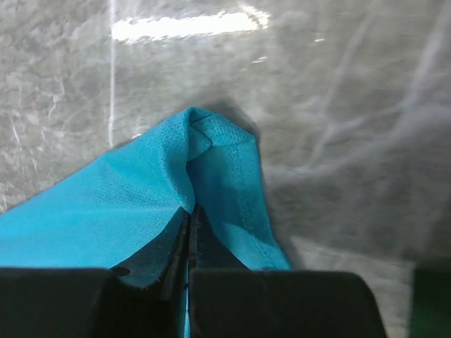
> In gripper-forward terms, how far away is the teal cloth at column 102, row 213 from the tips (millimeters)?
20
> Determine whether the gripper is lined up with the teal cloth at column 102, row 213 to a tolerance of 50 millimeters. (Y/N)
N.
